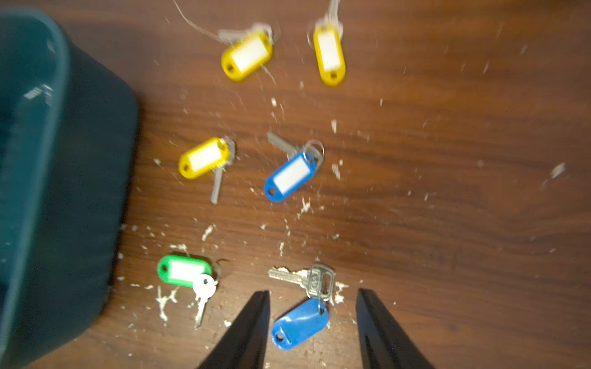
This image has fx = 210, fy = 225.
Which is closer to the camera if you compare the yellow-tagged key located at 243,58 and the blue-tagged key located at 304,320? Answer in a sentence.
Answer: Measured from the camera, the closer of the yellow-tagged key located at 243,58 and the blue-tagged key located at 304,320 is the blue-tagged key.
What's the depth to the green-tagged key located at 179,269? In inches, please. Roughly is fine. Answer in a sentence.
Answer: The depth of the green-tagged key located at 179,269 is 7 inches.
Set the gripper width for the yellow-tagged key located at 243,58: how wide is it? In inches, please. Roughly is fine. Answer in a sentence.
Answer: The yellow-tagged key located at 243,58 has a width of 1 inch.
